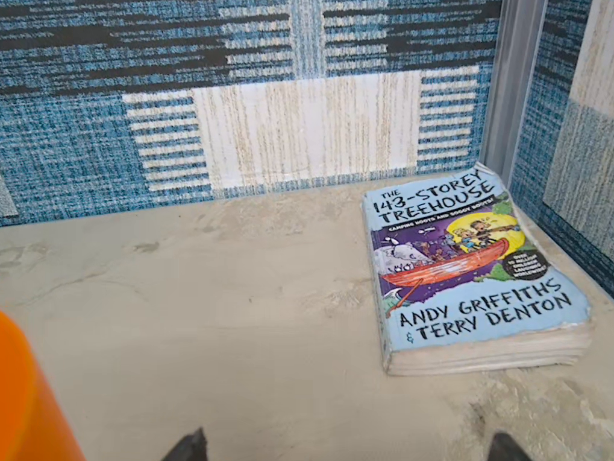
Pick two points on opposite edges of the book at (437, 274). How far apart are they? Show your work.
Real size ≈ 12.5 cm
Edge pixels: (377, 283), (547, 260)
Apparent size = √((547 − 377)² + (283 − 260)²) = 172 px
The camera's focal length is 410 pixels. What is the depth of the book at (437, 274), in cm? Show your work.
Distance from the camera = focal length × real size ÷ apparent size = 410 × 12.5 ÷ 172 = 29.8 cm
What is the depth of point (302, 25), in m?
0.421
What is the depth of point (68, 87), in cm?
40.7
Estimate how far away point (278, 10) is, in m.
0.411
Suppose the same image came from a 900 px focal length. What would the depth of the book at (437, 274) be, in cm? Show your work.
Distance from the camera = focal length × real size ÷ apparent size = 900 × 12.5 ÷ 172 = 65.4 cm
